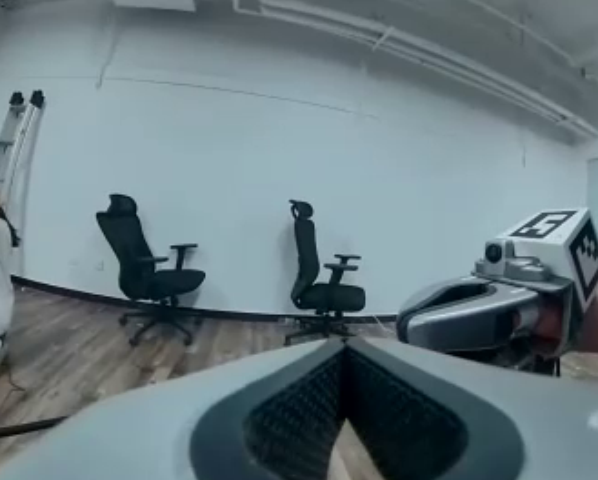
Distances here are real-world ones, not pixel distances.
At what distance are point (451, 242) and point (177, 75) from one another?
328.9 cm

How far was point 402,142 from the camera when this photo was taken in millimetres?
2569

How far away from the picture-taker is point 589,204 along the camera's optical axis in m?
2.803

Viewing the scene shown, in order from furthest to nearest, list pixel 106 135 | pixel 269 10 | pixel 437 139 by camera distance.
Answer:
1. pixel 437 139
2. pixel 106 135
3. pixel 269 10

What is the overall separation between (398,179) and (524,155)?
6.639 ft

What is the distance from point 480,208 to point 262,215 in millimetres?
2445

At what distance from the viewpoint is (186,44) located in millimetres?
2218

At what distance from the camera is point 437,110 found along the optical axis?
2.586 meters

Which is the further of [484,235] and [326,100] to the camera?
[484,235]

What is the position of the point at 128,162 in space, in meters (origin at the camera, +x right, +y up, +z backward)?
(-1.564, 0.660, -2.282)

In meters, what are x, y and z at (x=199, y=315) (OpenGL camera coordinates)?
(-0.916, -0.694, -2.486)

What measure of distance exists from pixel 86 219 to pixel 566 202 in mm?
6019

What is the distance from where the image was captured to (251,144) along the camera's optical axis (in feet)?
7.882

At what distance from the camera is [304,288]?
6.944 feet

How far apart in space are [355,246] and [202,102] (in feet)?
6.459

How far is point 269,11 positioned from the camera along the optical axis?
188.8 centimetres

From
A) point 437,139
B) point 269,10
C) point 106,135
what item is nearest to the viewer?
point 269,10

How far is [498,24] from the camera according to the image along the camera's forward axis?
6.761 ft

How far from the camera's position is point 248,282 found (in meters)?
2.532

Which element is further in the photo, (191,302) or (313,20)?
(191,302)

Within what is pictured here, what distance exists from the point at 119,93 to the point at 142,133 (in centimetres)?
49.6

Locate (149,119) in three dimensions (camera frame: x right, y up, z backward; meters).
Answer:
(-1.392, 1.064, -2.263)
